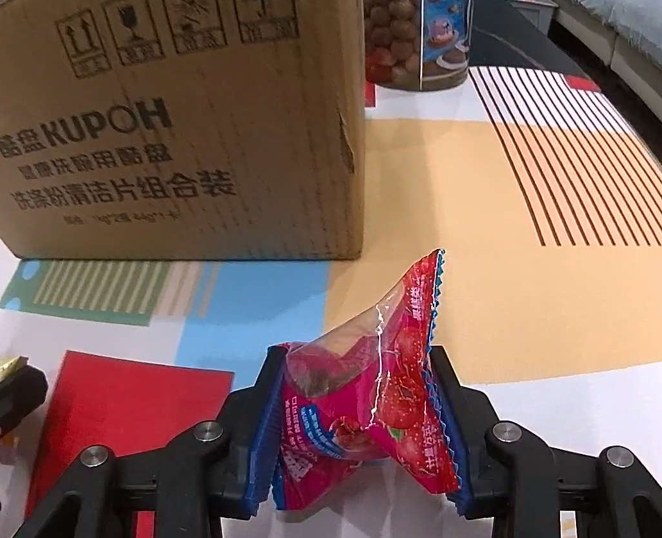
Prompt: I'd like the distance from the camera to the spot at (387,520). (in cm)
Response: 11.4 centimetres.

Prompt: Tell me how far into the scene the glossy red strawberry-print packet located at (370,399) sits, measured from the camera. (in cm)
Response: 9.1 centimetres.

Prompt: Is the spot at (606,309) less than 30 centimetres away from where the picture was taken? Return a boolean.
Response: True

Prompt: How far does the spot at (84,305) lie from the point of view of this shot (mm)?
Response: 185 millimetres.

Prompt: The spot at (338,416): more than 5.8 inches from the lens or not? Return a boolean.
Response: False

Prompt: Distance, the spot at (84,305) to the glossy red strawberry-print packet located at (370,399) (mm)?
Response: 172 millimetres.

